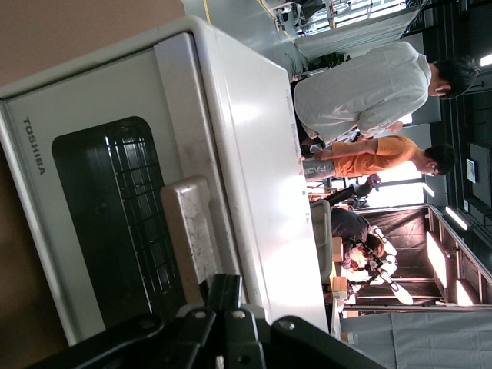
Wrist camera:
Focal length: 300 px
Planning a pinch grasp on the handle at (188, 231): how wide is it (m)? 0.023 meters.
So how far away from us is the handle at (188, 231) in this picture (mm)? 146 millimeters.
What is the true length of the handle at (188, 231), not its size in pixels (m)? 0.052 meters.
